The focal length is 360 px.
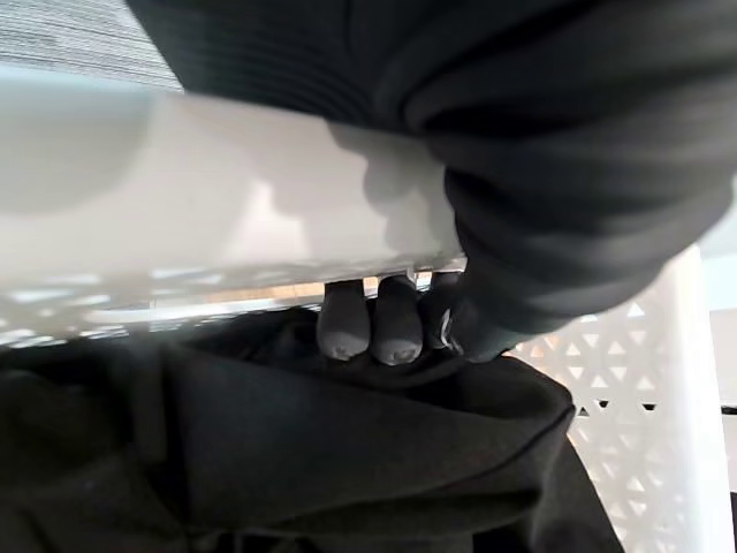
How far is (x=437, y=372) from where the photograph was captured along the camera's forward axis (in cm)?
12.0

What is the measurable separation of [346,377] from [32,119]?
0.092 metres

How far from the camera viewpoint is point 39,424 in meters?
0.104

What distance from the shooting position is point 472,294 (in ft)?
0.269

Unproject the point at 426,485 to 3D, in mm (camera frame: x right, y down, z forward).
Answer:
(14, 53, 101)

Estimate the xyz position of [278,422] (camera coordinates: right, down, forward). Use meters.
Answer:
(-0.030, 0.039, 0.112)

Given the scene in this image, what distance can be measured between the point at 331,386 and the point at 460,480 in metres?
0.047

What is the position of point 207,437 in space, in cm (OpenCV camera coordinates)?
(-5.2, 4.3, 11.2)

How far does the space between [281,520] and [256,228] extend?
8.1 cm

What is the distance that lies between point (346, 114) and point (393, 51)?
0.065 ft

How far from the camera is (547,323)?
73 millimetres

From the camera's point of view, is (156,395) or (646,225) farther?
(156,395)

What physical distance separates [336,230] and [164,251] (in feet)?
0.103

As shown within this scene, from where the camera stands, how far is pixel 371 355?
11.5 centimetres

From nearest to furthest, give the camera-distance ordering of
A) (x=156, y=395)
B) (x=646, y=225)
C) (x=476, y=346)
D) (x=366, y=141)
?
(x=646, y=225)
(x=366, y=141)
(x=476, y=346)
(x=156, y=395)

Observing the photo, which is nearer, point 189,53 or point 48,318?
point 189,53

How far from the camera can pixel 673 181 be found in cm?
4.6

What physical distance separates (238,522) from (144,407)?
48 mm

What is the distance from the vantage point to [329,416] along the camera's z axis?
11.1 cm

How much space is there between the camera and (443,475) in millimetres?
102

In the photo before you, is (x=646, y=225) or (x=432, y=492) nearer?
(x=646, y=225)

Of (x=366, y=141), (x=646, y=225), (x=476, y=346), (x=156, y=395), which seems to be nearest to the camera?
(x=646, y=225)

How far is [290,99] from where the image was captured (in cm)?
6.9
